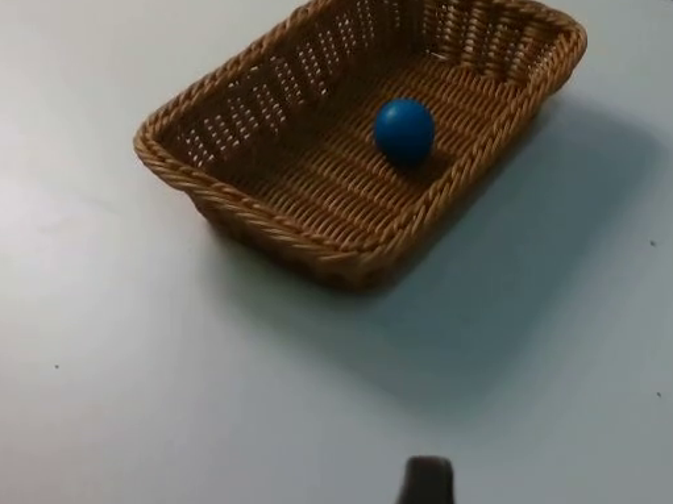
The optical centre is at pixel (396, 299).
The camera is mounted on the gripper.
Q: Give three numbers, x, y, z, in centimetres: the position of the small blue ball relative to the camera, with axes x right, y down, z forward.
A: (0.6, -11.4, 54.4)
